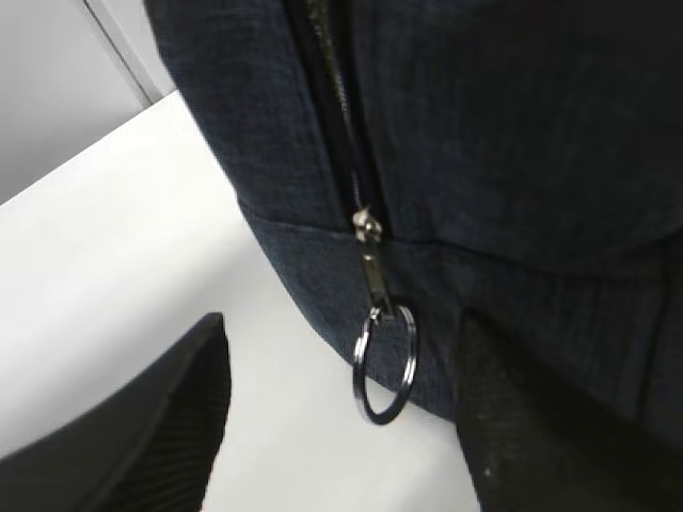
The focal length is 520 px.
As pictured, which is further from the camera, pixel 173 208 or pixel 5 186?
pixel 5 186

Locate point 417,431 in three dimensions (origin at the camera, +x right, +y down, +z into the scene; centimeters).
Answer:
(2.5, 6.6, 17.9)

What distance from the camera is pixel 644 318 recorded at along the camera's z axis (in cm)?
9.2

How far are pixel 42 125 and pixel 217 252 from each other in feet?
1.322

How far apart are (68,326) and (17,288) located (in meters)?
0.106

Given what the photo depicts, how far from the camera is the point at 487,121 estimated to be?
0.069 meters

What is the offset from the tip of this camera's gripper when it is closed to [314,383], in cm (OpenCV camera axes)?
(-1.1, 3.4, 9.2)

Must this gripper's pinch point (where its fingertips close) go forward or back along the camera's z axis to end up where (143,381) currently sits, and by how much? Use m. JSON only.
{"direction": "back", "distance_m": 0.033}

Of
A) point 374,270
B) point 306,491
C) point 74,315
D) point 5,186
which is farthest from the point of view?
point 5,186

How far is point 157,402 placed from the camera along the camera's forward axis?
81 mm

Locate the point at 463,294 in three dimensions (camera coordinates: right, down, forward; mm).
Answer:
(25, 12, 111)

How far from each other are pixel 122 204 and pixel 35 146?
9.60 inches

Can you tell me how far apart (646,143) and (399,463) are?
0.141 m

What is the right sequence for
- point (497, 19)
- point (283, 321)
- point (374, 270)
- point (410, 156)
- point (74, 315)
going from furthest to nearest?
point (74, 315) → point (283, 321) → point (374, 270) → point (410, 156) → point (497, 19)

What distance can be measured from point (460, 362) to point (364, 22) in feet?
0.234

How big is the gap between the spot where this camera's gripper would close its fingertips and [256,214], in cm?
4.0

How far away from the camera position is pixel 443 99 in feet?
0.230

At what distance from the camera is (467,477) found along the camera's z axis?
16.1 cm

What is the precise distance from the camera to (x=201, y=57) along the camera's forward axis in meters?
0.101

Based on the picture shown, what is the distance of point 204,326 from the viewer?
0.108m

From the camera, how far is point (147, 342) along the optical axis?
280 mm

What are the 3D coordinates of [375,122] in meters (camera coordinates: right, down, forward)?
(0.005, -0.018, 0.083)

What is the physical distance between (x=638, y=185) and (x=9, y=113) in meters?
0.658

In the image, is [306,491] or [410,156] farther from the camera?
[306,491]

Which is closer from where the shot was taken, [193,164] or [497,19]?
[497,19]

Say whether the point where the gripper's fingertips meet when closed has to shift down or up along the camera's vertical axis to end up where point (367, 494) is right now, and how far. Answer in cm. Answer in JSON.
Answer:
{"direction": "down", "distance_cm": 5.7}

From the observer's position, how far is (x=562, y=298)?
96mm
